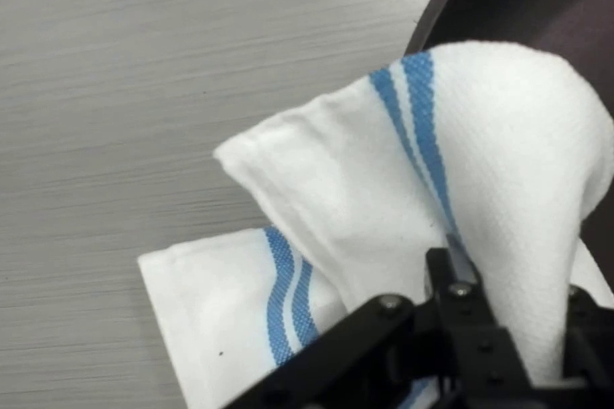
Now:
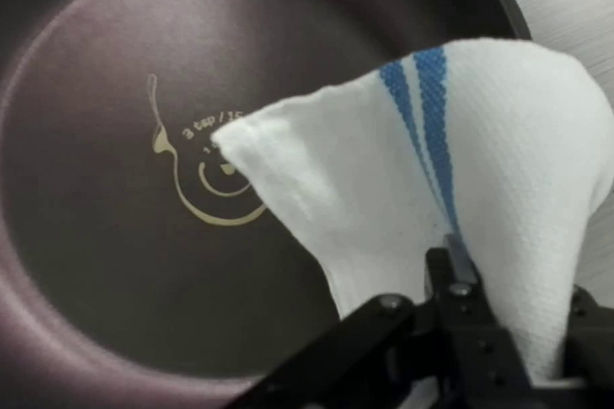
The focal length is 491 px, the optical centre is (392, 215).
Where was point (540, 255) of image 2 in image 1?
moved
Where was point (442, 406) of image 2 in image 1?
on the gripper
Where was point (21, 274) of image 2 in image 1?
hidden
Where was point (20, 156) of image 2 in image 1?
hidden
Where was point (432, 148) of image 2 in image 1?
moved
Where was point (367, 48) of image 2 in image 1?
out of view
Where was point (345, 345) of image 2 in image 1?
on the gripper
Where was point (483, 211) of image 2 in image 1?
moved
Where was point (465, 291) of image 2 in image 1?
on the gripper
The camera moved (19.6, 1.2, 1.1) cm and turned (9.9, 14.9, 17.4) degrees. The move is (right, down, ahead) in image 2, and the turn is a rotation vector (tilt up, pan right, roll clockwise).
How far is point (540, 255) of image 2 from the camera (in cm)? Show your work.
In image 1: it moved, so can't triangulate
Depth by eye: about 12.2 cm
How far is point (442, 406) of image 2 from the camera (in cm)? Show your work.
In image 1: it moves with the camera, so can't triangulate
Depth by eye: about 9.3 cm
